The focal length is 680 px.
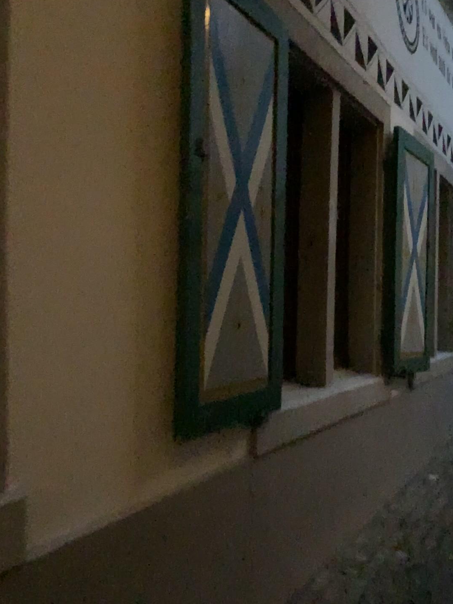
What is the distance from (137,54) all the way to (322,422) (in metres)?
1.93

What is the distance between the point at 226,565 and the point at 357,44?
276 cm

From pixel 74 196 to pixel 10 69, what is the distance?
0.33 m

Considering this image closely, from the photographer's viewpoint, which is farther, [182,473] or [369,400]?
[369,400]

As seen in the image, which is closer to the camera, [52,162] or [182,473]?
[52,162]

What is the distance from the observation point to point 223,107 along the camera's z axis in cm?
228

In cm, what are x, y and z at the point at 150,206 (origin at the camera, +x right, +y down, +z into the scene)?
(-22, -28, 202)

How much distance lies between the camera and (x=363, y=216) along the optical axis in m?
4.25

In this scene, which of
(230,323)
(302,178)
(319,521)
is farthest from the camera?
(302,178)

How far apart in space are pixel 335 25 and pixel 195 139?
1606mm

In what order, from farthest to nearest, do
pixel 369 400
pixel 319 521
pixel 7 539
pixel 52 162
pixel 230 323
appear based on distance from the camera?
pixel 369 400, pixel 319 521, pixel 230 323, pixel 52 162, pixel 7 539

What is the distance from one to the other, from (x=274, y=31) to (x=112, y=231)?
1226 millimetres

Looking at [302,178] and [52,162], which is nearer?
[52,162]

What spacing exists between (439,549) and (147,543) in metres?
2.09

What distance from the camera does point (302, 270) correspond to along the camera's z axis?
3483 millimetres

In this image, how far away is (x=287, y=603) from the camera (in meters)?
2.81

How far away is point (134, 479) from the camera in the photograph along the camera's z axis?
1961 mm

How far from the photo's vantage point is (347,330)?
4200 millimetres

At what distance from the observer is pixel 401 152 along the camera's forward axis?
418 centimetres

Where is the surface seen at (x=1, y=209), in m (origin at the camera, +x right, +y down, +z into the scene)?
(-0.50, -0.20, 1.51)

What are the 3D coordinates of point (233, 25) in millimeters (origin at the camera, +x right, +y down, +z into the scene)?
(23, -934, 2308)

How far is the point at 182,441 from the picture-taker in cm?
218

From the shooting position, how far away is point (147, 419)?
6.62ft
